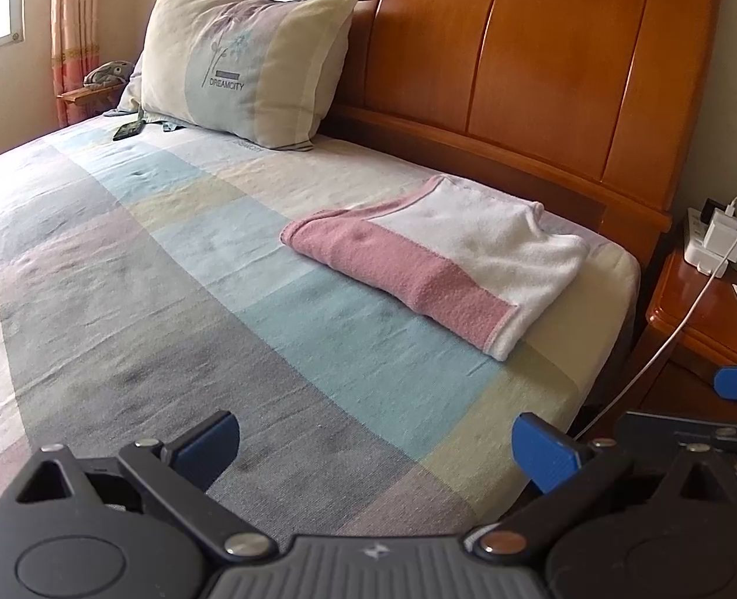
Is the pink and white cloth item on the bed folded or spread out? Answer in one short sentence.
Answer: It is folded.
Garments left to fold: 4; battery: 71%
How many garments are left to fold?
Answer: 4 garments
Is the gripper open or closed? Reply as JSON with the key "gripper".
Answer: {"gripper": "open"}
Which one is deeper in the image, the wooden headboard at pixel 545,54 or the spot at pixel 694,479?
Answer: The wooden headboard at pixel 545,54
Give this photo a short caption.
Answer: Robot gripper over a bed
